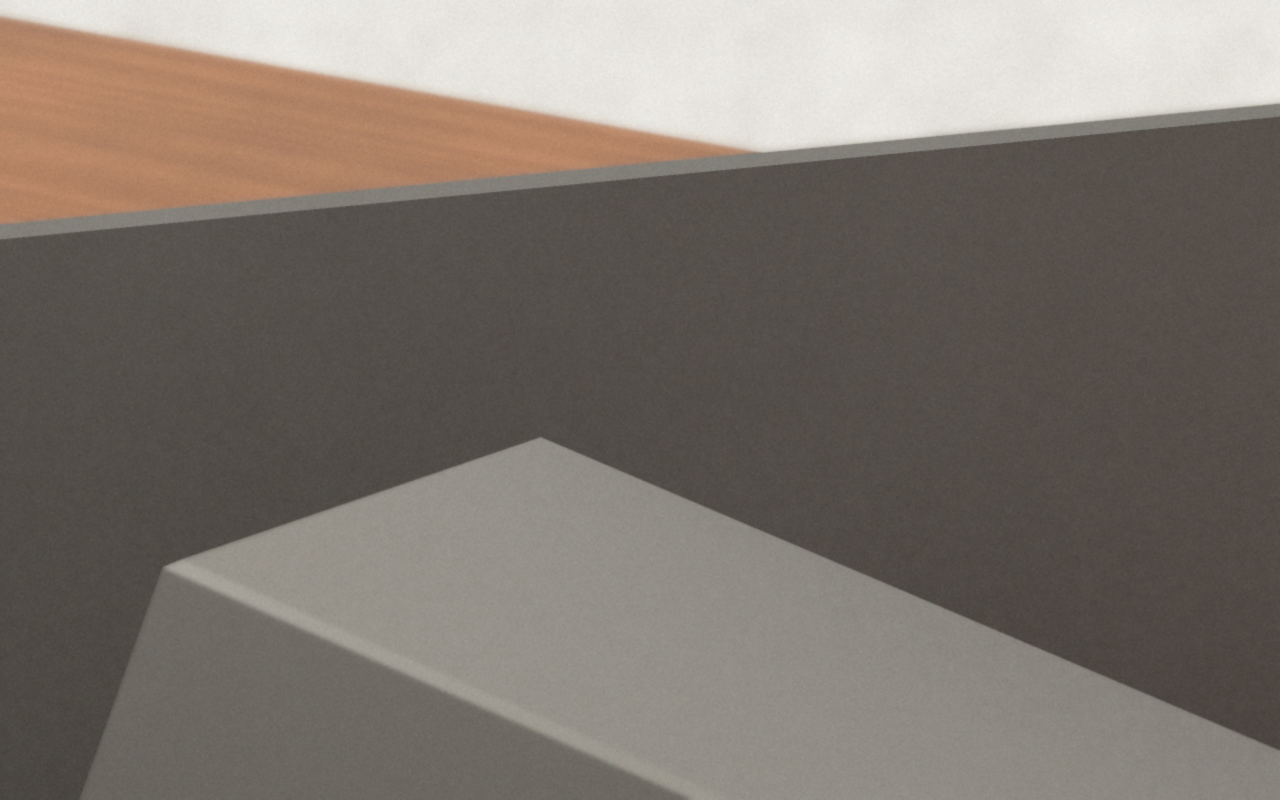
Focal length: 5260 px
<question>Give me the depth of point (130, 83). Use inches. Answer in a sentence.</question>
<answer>That's 39.4 inches.</answer>
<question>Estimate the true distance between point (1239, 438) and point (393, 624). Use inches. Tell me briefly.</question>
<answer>About 7.3 inches apart.</answer>
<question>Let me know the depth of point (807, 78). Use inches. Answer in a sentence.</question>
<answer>It's about 112.7 inches away.</answer>
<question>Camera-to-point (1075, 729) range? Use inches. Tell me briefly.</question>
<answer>15.6 inches from the camera.</answer>
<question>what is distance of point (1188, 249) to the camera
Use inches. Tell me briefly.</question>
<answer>Depth: 20.2 inches.</answer>
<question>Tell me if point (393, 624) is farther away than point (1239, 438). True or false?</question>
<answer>false</answer>
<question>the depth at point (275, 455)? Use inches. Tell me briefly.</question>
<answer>Depth: 19.2 inches.</answer>
